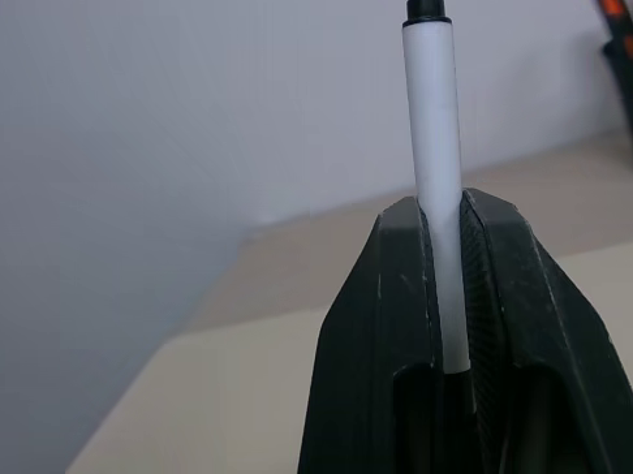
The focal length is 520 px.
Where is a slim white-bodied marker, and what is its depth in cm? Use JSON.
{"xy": [433, 149], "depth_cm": 9.9}
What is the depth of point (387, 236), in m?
0.079
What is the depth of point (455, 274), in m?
0.093
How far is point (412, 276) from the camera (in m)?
0.071
